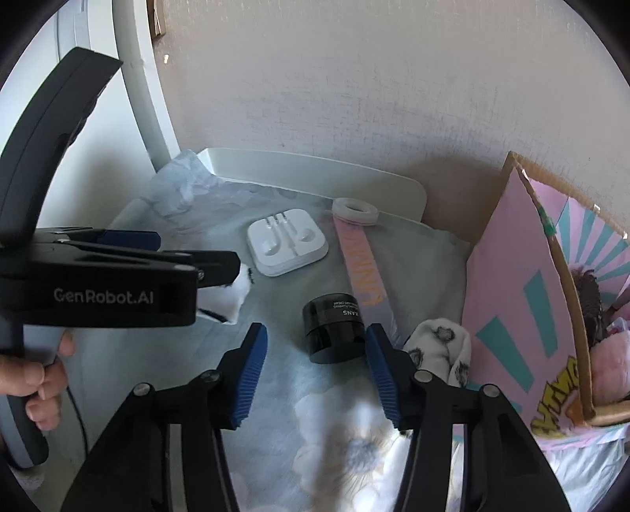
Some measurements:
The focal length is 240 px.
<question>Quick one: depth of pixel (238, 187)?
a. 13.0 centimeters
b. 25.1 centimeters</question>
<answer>b</answer>
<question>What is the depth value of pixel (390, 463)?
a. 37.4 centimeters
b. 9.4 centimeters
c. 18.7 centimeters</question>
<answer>b</answer>
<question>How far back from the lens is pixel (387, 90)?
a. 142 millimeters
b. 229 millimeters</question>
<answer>a</answer>
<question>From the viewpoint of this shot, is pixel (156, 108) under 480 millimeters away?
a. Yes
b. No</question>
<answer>a</answer>
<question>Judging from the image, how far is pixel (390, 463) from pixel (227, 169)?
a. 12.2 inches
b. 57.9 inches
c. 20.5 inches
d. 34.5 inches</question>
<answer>a</answer>
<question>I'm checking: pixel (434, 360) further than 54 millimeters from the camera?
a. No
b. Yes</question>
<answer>b</answer>
